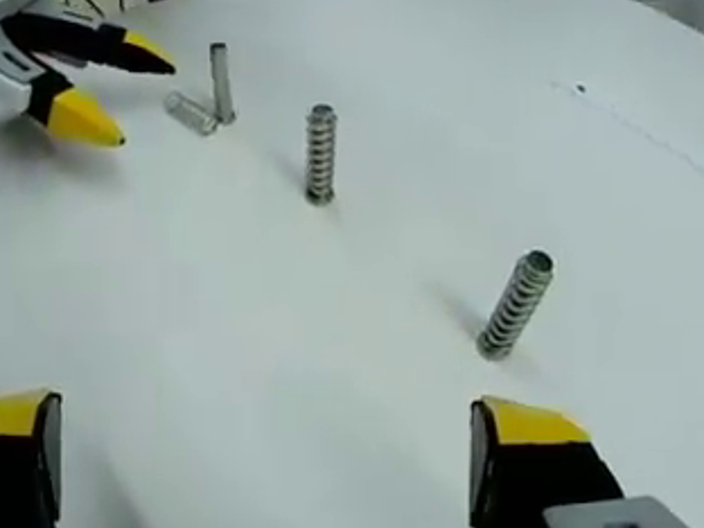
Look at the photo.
the loose spring seen at <188, 113> vs the spot at pixel <172, 382> nearer: the spot at pixel <172, 382>
depth reading for the spot at pixel <116, 411>: 6.8 in
viewer distance to the spot at pixel <163, 174>: 10.9 in
depth at the spot at pixel <531, 402>: 7.7 in
the spot at pixel <357, 319> z distance from camera: 8.6 in
depth of the spot at pixel <486, 210>: 10.9 in
